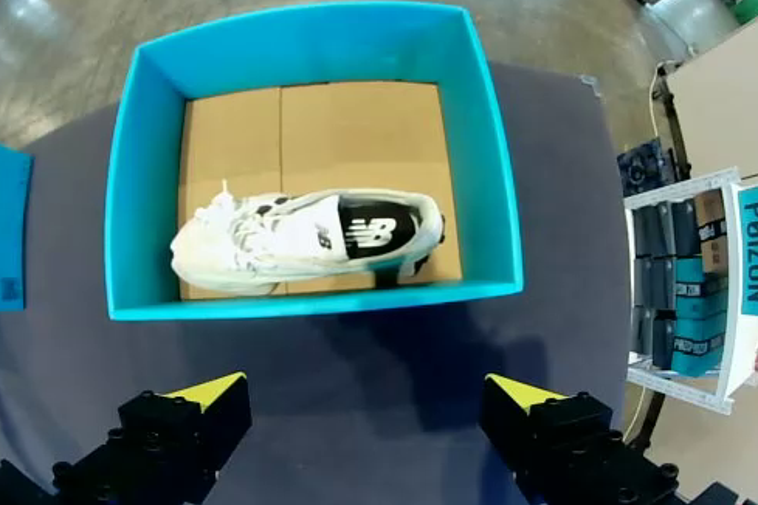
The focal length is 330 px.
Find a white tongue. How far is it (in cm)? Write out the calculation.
Pixel: (309, 233)
Endpoints: (310, 205), (310, 257)
Span in the image = 257 - 205 = 52 px
Actual span: about 4.5 cm
Distance from the camera = focal length * actual span / span in the image = 330 * 4.5 / 52 = 28.6 cm
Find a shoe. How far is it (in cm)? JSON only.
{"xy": [244, 245], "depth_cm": 28.7}
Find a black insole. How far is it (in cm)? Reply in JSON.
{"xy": [379, 228], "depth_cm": 33.4}
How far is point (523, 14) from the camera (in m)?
1.29
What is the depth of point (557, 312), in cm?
39.7
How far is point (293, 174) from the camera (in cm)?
38.2
